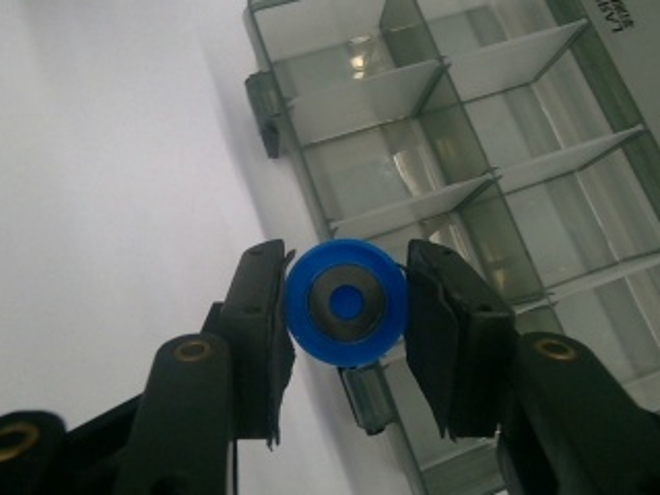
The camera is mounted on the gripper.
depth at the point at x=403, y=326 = 9.4 centimetres
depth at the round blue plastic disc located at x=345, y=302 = 9.4 centimetres
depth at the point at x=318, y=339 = 9.4 centimetres
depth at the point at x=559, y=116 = 22.1 centimetres
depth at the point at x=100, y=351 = 17.6 centimetres
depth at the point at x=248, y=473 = 17.2 centimetres
